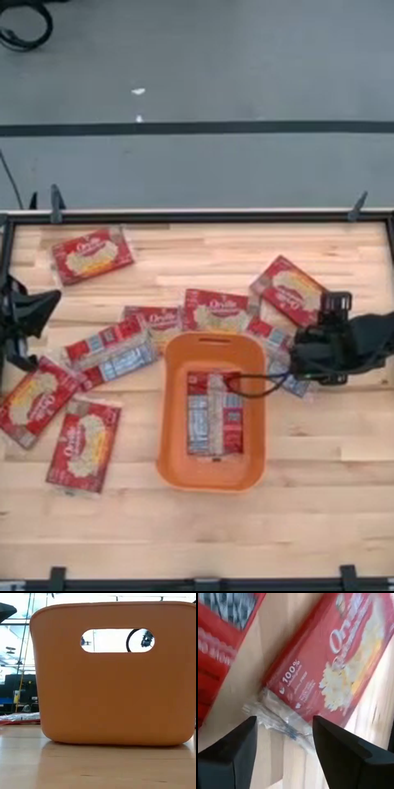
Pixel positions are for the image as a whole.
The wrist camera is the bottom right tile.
Query: How far in front of the end effector tip, along its axis, is the popcorn bag at pixel column 342, row 657? Tell me briefly.
Result: Close to 1.8 inches.
Query: If the gripper were to line up with the popcorn bag at pixel column 342, row 657, would it shift left or right? Answer in a sentence.
Result: The answer is right.
